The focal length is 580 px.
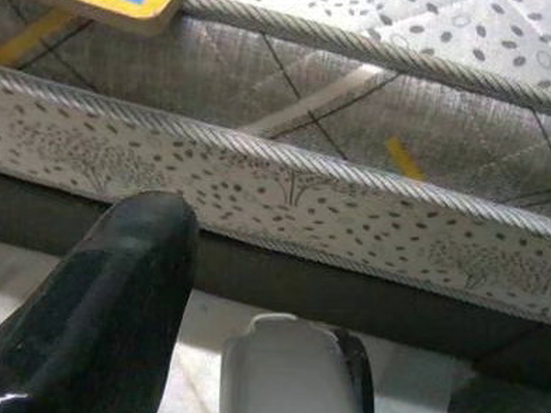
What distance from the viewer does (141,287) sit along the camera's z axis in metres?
0.07

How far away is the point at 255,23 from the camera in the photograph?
29.2 centimetres

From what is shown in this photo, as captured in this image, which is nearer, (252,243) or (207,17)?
(207,17)

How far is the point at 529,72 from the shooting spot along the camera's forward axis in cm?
28.8

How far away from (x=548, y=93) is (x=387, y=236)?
144 mm

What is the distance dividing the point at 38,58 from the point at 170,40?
8.0 centimetres

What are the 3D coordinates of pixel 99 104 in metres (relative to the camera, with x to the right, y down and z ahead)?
(-0.098, -0.057, 0.331)

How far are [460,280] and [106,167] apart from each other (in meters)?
0.27

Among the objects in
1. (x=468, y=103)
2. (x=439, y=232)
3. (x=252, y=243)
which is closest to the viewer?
(x=468, y=103)

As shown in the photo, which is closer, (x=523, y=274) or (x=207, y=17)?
(x=207, y=17)

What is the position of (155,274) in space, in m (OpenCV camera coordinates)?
(-0.016, 0.009, 0.079)

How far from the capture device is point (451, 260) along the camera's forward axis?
1.264ft

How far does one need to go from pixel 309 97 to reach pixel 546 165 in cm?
13.2

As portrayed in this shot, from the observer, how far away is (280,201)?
1.241ft

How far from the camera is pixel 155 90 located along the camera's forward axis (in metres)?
0.32

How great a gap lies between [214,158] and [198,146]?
12 mm

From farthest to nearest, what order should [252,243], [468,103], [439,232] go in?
1. [252,243]
2. [439,232]
3. [468,103]

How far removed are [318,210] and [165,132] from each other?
0.355ft

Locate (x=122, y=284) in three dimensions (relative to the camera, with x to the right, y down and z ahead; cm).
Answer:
(-1.8, 0.9, 7.1)

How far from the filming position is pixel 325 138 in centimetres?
31.5

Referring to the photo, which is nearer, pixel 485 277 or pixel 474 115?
pixel 474 115

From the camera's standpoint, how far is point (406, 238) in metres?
0.38

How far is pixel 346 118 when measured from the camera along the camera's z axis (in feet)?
0.99
